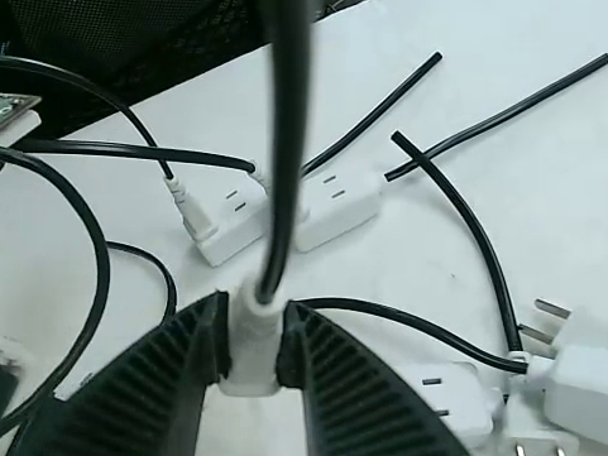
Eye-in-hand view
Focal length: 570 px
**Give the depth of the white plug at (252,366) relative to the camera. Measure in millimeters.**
126 millimeters.

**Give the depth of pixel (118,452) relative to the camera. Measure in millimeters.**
83 millimeters.

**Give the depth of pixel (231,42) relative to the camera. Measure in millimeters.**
701 millimeters.

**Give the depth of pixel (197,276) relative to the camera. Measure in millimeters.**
307 millimeters.

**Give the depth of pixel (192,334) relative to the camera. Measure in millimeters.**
114 millimeters.

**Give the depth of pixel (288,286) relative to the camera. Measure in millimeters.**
284 millimeters.

